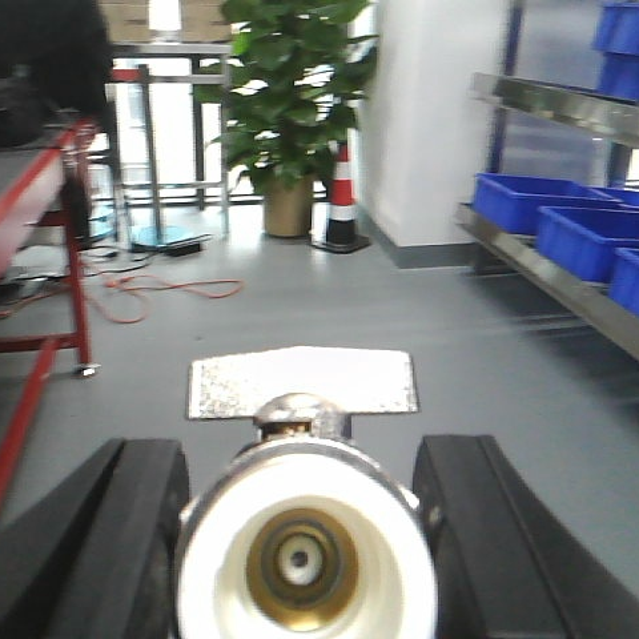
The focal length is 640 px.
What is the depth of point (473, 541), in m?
0.084
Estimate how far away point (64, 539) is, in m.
0.083
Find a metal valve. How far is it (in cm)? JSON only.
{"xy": [305, 565], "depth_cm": 10.6}
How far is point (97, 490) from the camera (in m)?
0.096
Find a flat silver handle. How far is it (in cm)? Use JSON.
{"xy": [301, 382], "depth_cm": 26.0}
